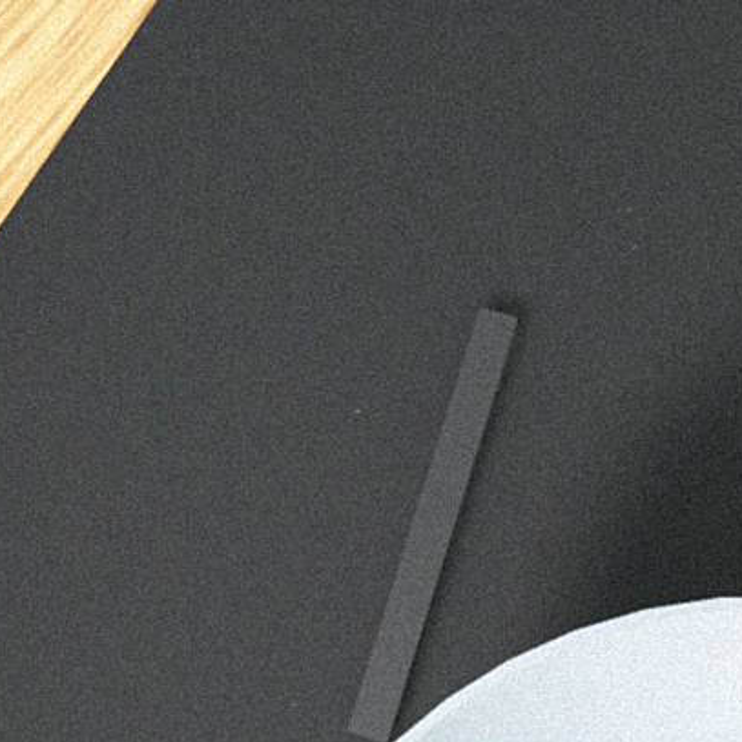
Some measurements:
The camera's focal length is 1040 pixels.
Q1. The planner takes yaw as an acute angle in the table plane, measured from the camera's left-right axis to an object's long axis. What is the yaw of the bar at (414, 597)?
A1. ~72°

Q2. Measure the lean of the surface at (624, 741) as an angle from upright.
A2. ~31°

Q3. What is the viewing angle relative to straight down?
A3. ~19°

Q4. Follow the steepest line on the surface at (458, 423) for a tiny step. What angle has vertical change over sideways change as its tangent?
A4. ~0°

